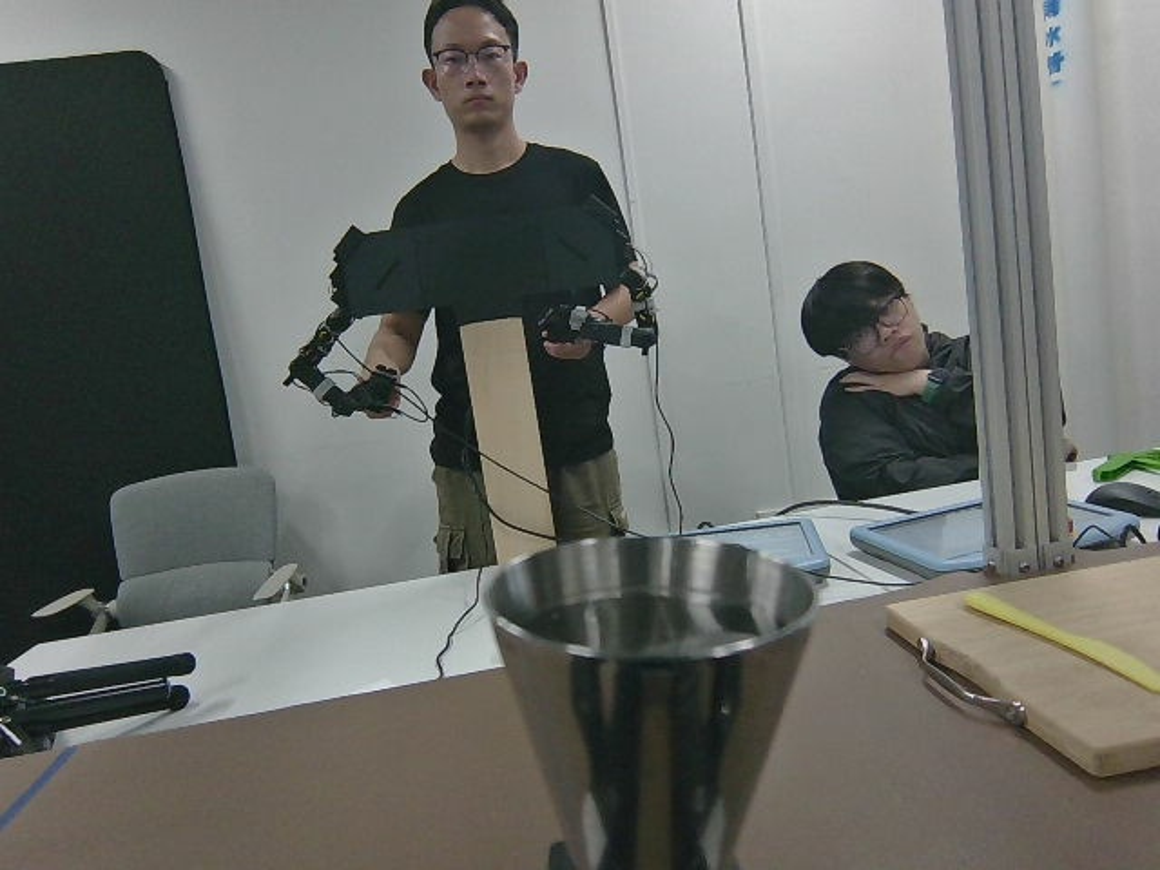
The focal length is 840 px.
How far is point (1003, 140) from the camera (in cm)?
67.1
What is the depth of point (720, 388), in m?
2.69
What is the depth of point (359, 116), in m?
2.45
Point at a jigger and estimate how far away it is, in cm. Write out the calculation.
Pixel: (638, 787)
Endpoints: (519, 704), (782, 704)
Size in pixels = 782 - 519 = 263 px
Real size ~ 6.8 cm
Distance from the camera = focal length * real size / size in pixels = 840 * 6.8 / 263 = 21.7 cm
